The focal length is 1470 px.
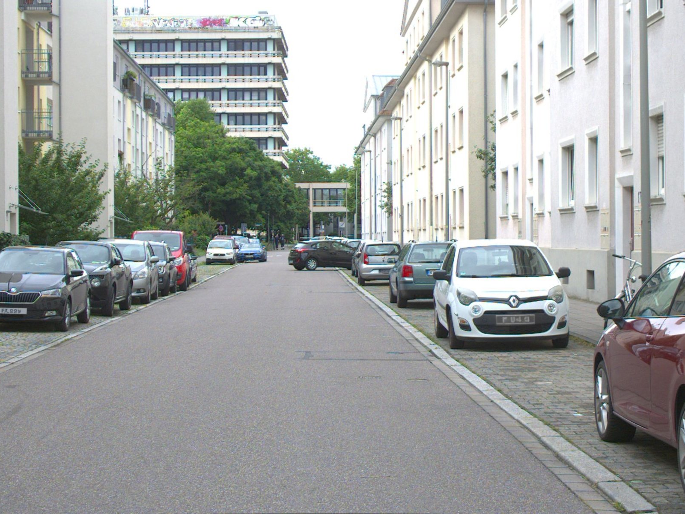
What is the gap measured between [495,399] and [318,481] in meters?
5.11

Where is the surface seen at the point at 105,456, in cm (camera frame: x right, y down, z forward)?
(-162, 135, 1001)

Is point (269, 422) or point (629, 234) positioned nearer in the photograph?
point (269, 422)

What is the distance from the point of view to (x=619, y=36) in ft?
95.0

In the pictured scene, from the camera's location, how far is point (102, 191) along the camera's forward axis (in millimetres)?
59679

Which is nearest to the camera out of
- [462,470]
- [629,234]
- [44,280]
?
[462,470]

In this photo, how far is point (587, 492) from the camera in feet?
28.8

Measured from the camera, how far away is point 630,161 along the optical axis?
28.6 meters

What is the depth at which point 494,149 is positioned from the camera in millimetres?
51706

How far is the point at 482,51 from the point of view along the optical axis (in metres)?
54.6

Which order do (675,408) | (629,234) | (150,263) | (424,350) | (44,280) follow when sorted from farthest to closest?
(150,263)
(629,234)
(44,280)
(424,350)
(675,408)

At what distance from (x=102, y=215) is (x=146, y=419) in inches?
1910

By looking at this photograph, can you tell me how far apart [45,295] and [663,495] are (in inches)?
708

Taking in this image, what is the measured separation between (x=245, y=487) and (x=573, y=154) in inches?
1035

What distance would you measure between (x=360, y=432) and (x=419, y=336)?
11514 millimetres

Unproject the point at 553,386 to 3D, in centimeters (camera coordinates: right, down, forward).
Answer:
(215, 131, 1497)

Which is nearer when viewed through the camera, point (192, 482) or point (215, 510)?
point (215, 510)

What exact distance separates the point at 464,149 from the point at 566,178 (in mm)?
24688

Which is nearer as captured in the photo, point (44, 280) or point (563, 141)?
point (44, 280)

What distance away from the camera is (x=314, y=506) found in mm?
8148

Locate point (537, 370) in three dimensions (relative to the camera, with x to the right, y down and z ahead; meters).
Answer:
(2.21, 1.28, 16.66)

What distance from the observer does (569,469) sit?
31.5ft

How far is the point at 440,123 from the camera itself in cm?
6971
